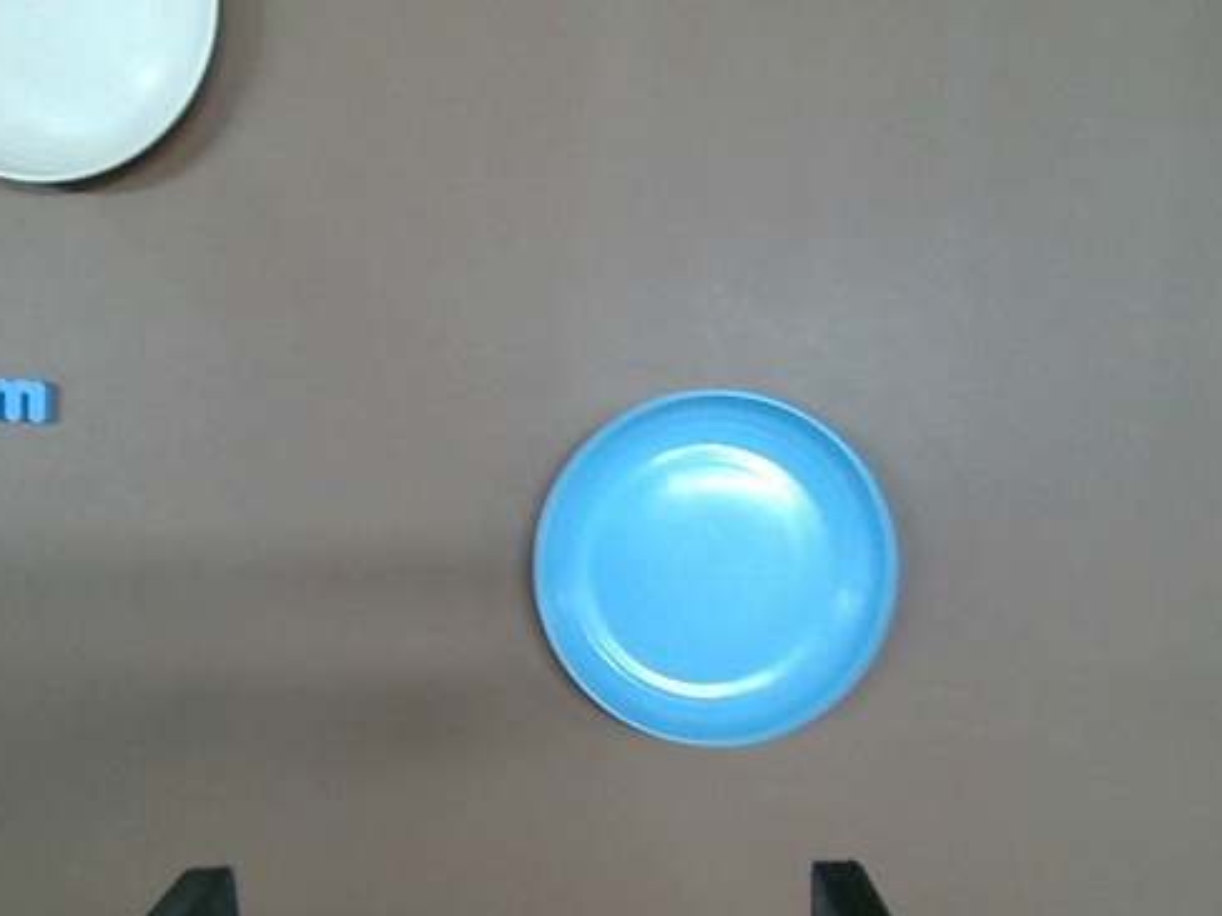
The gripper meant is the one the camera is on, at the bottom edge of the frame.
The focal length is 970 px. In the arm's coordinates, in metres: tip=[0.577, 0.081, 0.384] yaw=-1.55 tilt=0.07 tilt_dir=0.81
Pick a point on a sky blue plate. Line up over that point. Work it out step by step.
Sky blue plate: at (713, 558)
Where the gripper would land: (602, 582)
Error right in the image ≈ 0.064 m
Error up in the image ≈ 0.013 m
Image right, in the arm's axes = (cos(yaw), sin(yaw)) = (cos(-1.55), sin(-1.55)) = (0.021, -1.000)
Image up, in the arm's axes = (-sin(yaw), cos(yaw)) = (1.000, 0.021)
Move = error right * image right + error up * image up = 0.064 * (0.021, -1.000) + 0.013 * (1.000, 0.021) = (0.014, -0.064) m
Goal = tip + move = (0.577, 0.081) + (0.014, -0.064) = (0.591, 0.017) m
Distance to move = sqrt(0.014^2 + (-0.064)^2) = 0.066 m
Lined up before moving (within 0.02 m)? 0.066 >= 0.02, so no
